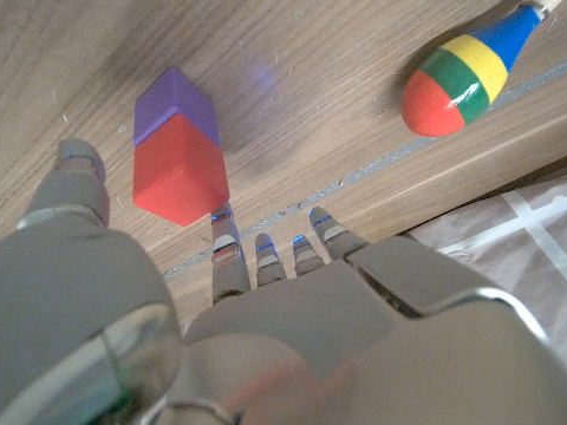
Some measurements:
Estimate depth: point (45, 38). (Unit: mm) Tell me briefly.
Depth: 140 millimeters.
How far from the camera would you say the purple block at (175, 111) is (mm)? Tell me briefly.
Roughly 150 millimeters from the viewpoint.
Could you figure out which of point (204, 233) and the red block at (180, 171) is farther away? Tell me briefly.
I think point (204, 233).
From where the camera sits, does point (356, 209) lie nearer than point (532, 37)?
No
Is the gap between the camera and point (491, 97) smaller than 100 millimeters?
No
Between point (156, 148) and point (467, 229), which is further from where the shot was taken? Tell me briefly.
Point (467, 229) is more distant.
